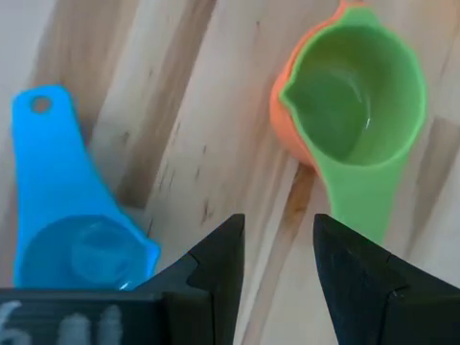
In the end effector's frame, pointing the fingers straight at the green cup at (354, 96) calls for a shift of 2.2 inches to the right and 1.3 inches up.
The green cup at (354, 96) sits 5.4 inches from the gripper's fingertips.
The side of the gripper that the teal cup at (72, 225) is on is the left.
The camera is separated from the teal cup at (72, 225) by 6.4 inches.
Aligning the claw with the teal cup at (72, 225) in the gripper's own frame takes 4.2 inches to the left and 1.0 inches down.
